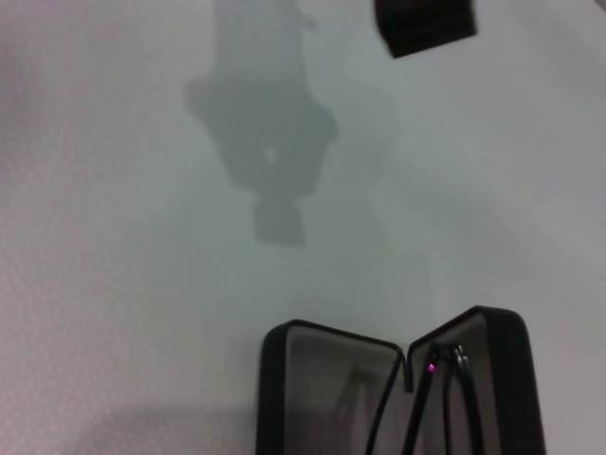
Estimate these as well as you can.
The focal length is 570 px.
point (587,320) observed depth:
0.390 m
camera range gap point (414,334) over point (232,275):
0.051 m
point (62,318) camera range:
0.199 m
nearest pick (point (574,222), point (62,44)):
point (62,44)
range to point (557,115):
0.472 m
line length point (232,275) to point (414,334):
0.106 m
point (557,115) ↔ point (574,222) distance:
0.099 m
